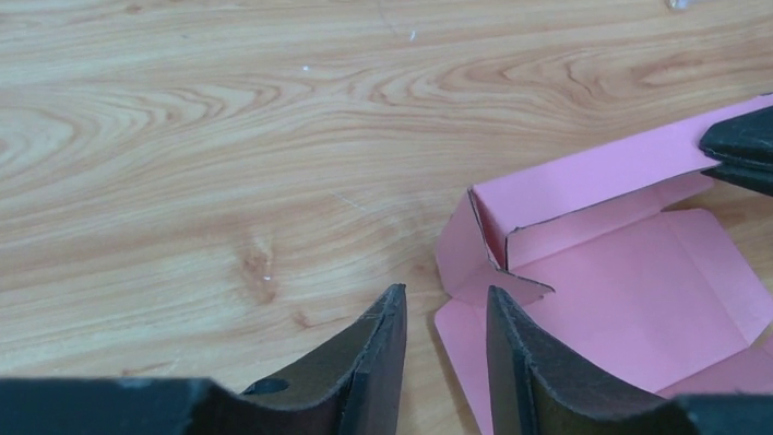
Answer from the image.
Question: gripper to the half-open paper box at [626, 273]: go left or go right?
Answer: It's right for the half-open paper box at [626, 273].

